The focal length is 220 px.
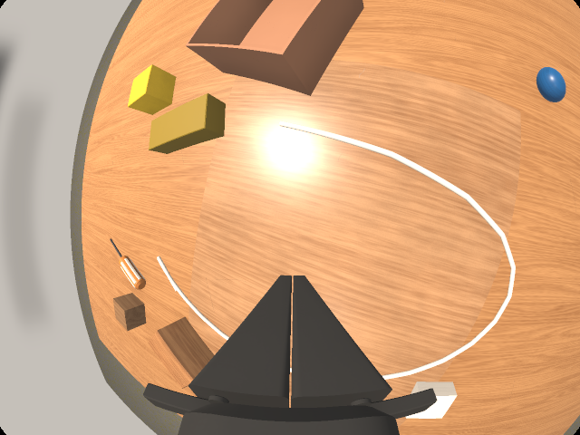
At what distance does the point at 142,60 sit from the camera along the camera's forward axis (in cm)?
27.0

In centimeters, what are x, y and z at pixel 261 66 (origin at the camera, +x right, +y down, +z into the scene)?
(-2.2, -11.6, 14.3)

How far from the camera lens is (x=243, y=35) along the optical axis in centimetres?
18.1

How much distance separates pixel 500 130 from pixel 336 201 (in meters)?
0.15

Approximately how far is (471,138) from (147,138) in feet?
1.18

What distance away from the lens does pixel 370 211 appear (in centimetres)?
15.3

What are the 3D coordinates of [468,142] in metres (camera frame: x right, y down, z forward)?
(0.133, -0.056, 0.122)

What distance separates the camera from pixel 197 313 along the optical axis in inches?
8.46

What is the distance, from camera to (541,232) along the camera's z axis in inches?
3.83

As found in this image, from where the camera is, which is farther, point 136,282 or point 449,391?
point 136,282

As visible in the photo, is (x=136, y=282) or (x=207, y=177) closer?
(x=207, y=177)

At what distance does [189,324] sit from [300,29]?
0.30m

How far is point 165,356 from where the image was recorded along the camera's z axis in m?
0.18

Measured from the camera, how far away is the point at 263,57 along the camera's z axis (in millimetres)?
124

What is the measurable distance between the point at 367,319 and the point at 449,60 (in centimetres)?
22.8

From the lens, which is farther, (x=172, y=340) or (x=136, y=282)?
(x=136, y=282)

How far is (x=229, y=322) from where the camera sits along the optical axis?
20.4 centimetres
